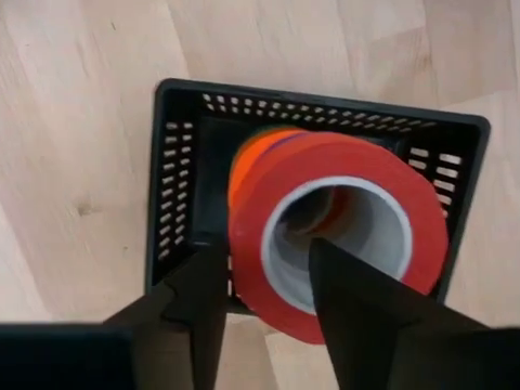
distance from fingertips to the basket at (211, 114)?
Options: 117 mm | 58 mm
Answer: 117 mm
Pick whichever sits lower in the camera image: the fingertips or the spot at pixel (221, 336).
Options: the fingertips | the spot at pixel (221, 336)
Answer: the spot at pixel (221, 336)
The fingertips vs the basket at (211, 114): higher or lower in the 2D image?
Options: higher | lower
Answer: lower
